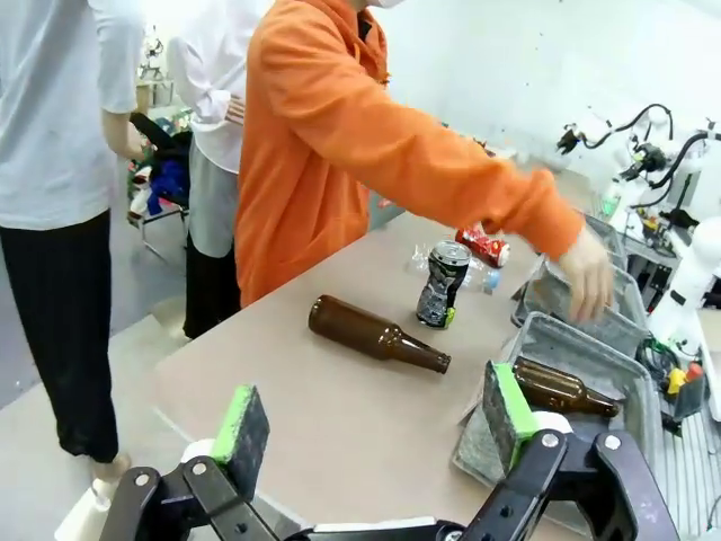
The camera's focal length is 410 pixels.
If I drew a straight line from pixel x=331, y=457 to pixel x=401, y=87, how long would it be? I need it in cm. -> 326.3
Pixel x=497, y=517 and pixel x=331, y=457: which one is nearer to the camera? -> pixel x=497, y=517
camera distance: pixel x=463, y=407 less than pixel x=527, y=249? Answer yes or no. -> yes
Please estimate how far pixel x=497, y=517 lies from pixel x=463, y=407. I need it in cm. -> 44.8
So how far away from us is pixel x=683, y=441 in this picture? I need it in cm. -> 64.2
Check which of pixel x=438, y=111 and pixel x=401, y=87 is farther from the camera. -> pixel x=438, y=111
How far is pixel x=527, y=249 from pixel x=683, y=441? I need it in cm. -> 61.2
